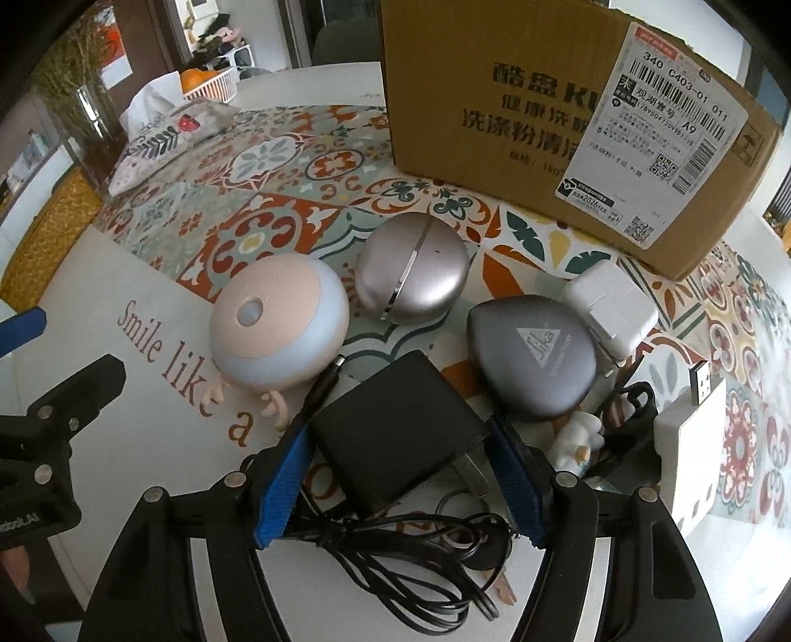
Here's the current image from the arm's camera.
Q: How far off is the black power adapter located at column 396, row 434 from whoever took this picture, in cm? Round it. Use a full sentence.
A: The estimated depth of the black power adapter located at column 396, row 434 from the camera is 10 centimetres.
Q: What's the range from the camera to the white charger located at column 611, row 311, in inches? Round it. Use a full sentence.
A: Measured from the camera, the white charger located at column 611, row 311 is 4 inches away.
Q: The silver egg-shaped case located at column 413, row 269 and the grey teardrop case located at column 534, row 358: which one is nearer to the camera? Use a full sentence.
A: Out of the silver egg-shaped case located at column 413, row 269 and the grey teardrop case located at column 534, row 358, closest to the camera is the grey teardrop case.
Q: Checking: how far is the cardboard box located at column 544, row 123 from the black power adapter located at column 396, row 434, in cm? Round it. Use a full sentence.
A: The Euclidean distance from the cardboard box located at column 544, row 123 to the black power adapter located at column 396, row 434 measures 17 centimetres.
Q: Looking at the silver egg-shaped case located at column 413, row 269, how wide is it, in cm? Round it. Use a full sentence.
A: The width across the silver egg-shaped case located at column 413, row 269 works out to 5 centimetres.
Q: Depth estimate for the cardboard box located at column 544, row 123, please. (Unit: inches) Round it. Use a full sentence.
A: The camera is separated from the cardboard box located at column 544, row 123 by 5 inches.
